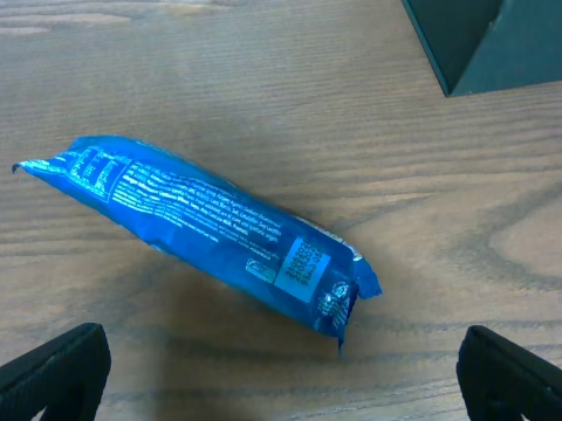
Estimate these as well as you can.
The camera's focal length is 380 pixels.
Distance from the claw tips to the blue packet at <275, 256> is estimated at 2.8 inches.
